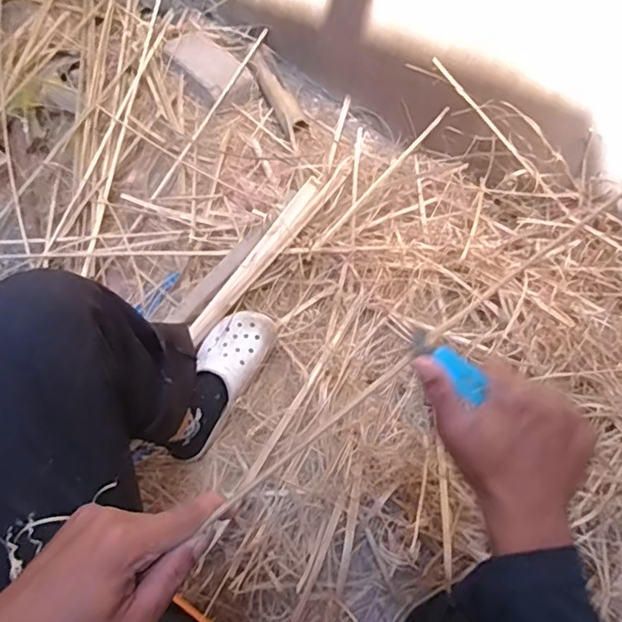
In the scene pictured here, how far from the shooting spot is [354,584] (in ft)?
2.56

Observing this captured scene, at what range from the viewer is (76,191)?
41.26 inches

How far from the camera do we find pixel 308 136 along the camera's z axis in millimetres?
1156

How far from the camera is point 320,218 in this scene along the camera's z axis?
0.96 m

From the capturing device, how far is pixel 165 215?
3.454 ft

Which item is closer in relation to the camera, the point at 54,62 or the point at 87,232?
the point at 87,232

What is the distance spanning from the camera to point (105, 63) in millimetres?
1191

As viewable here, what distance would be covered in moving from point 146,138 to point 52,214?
0.830 ft

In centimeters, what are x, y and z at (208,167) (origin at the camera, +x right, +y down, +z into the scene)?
(-21.1, -29.5, 112.6)

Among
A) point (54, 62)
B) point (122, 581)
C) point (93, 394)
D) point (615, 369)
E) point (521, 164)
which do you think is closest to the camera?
point (122, 581)

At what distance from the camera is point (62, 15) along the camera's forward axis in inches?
48.31

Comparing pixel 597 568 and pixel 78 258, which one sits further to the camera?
pixel 78 258

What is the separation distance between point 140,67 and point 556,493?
1176 mm

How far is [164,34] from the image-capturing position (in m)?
1.21

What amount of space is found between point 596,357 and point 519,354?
12.6 centimetres

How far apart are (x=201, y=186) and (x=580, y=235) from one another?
709 millimetres

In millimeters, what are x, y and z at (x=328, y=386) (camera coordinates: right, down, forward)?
(28, 120, 871)

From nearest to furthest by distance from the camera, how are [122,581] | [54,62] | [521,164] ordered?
1. [122,581]
2. [521,164]
3. [54,62]

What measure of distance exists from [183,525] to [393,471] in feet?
1.65

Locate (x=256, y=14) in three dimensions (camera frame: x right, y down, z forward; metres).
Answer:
(-0.120, -0.653, 1.207)

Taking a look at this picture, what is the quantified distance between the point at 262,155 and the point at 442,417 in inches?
34.34

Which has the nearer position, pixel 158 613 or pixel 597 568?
pixel 158 613

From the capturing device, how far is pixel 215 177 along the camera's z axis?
1111 mm
